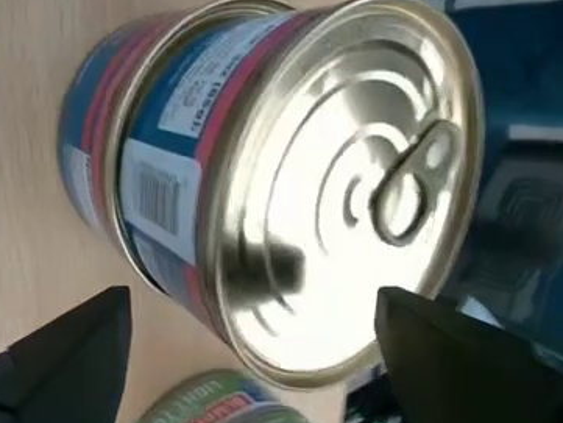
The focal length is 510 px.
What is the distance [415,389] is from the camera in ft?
0.318

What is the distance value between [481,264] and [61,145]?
4.292 feet

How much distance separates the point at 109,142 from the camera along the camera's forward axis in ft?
0.378

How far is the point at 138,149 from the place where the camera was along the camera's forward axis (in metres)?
0.111

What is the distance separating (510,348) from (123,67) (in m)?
0.100

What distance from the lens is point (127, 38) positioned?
0.425ft

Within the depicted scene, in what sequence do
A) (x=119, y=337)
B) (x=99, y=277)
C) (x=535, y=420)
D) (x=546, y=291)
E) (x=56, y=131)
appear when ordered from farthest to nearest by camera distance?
(x=546, y=291), (x=99, y=277), (x=56, y=131), (x=119, y=337), (x=535, y=420)

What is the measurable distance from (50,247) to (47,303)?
0.062 ft

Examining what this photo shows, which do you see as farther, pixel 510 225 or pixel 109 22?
pixel 510 225

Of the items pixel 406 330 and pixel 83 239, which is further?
pixel 83 239

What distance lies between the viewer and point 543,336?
1.169 meters

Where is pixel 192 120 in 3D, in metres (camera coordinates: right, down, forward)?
(-0.018, -0.018, 0.099)

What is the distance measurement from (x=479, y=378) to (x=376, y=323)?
0.038m

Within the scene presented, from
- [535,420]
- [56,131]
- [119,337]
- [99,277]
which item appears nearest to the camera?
[535,420]

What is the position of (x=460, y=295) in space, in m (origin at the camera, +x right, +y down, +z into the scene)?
(0.427, 0.205, 1.287)

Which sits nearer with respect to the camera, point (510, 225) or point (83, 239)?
point (83, 239)

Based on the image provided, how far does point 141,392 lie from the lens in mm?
187

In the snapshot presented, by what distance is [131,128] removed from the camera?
0.114m

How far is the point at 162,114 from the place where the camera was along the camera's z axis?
0.107 m

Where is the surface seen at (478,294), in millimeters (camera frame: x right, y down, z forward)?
(461, 199, 1274)

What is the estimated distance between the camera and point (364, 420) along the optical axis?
0.625 meters

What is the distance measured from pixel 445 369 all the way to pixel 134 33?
107 millimetres

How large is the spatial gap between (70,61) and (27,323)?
0.080 m
